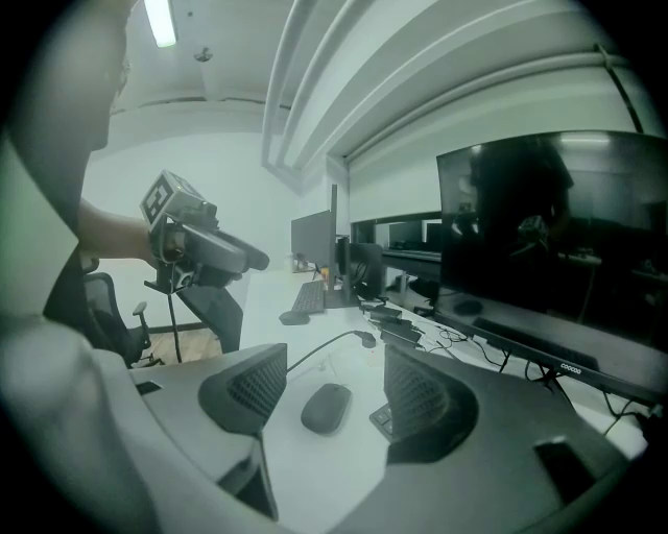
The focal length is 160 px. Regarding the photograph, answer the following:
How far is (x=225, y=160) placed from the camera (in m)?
1.496

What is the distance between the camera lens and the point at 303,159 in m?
1.647

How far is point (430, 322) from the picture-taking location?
1.540 ft

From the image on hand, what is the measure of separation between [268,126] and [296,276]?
1.313 m

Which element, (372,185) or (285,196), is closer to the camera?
(372,185)

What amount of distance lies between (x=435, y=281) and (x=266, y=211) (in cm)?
192.0

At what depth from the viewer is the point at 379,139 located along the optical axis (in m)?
0.901

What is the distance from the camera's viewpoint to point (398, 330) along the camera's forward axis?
0.356 m

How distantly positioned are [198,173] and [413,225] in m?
2.360

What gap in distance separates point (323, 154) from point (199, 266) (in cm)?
151.6

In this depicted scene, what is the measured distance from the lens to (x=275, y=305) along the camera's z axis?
0.701 metres

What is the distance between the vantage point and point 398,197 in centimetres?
88.2

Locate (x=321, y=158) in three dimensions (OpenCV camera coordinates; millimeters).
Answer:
(-121, -1037, 1301)

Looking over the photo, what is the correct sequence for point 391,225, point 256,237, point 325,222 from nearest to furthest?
point 325,222
point 391,225
point 256,237

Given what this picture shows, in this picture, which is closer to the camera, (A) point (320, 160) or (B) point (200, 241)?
(B) point (200, 241)

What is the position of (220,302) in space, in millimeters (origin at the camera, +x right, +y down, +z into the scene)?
(-630, 191, 751)

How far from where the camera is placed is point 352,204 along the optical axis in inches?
52.61
